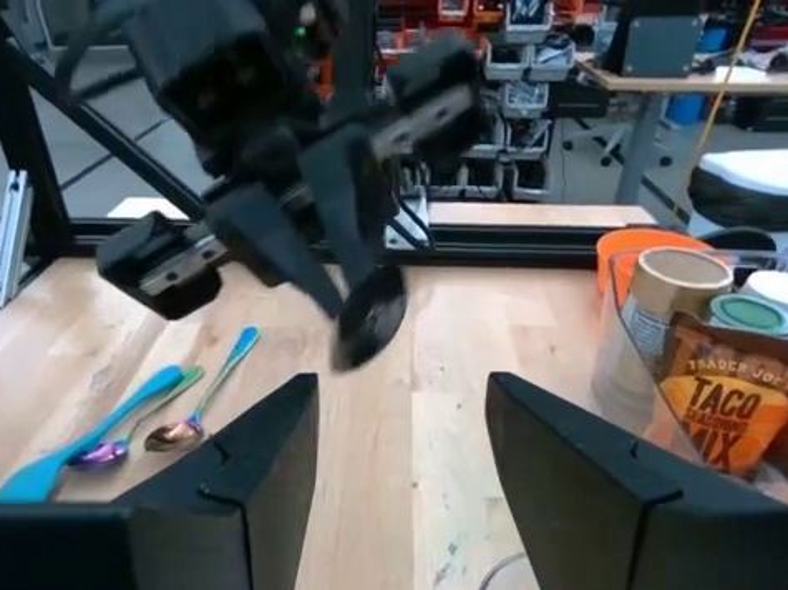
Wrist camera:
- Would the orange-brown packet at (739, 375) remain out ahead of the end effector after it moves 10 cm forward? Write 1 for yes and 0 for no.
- 1
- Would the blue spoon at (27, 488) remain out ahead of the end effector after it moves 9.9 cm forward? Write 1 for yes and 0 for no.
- 1
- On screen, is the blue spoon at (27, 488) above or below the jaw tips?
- below
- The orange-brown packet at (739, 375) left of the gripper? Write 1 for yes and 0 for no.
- 0
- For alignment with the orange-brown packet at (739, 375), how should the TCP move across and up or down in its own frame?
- right 20.1 cm and down 8.3 cm
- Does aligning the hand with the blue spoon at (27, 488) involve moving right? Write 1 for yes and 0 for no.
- 0
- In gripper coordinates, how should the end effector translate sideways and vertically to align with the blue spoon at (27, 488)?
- left 21.9 cm and down 17.8 cm
